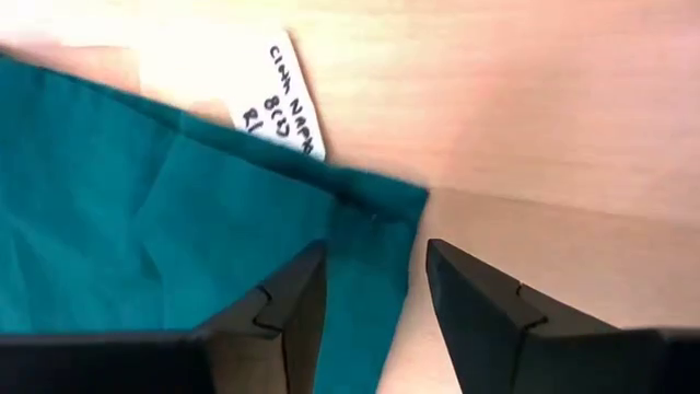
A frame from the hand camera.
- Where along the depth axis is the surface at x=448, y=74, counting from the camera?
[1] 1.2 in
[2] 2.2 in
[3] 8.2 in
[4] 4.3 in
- [4] 4.3 in
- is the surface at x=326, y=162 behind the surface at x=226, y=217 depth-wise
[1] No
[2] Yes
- [1] No
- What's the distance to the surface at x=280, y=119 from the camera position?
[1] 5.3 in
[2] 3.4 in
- [1] 5.3 in
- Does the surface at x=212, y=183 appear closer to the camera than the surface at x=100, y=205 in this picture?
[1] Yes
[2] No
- [1] Yes
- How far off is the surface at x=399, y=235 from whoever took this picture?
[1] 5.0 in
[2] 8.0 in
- [1] 5.0 in
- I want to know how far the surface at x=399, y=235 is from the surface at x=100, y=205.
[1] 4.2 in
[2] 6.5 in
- [2] 6.5 in
